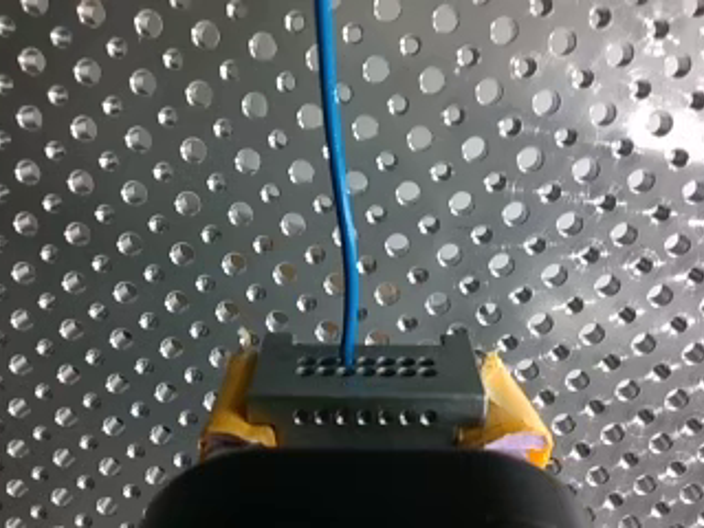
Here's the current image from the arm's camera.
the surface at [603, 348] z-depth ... 26 cm
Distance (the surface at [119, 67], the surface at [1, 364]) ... 13 cm
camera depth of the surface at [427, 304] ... 26 cm
